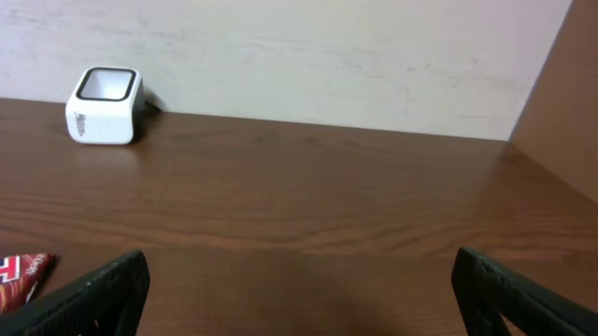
what's the side-to-side gap from the fingers to the red packet
1: right by 217 mm 2: left by 217 mm
-> 2
Is the white barcode scanner leftward or rightward of the gripper?
1: right 2: left
-> 2
From this vantage point, how far off is the white barcode scanner?
1: 43 mm 2: 92 mm 3: 198 mm 4: 425 mm
-> 4
